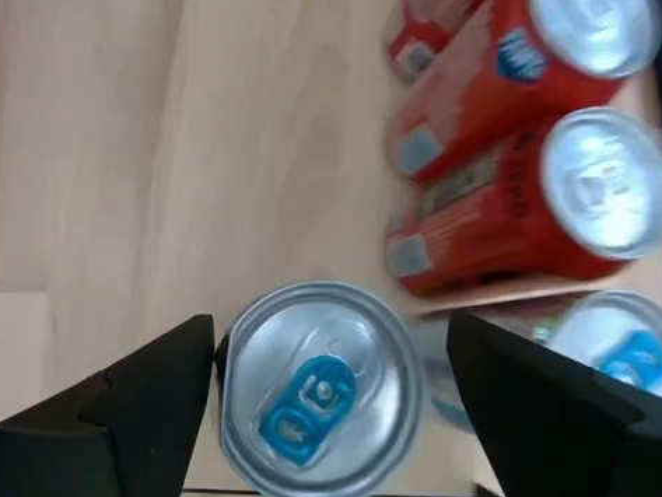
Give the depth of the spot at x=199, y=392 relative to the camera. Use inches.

3.5

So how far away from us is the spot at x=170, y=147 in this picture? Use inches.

9.5

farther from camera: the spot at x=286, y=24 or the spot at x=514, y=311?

spot at x=286, y=24

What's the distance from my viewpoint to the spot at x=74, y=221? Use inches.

10.1

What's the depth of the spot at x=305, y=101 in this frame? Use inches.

10.6

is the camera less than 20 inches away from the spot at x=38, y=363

Yes

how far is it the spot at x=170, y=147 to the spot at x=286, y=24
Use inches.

4.2

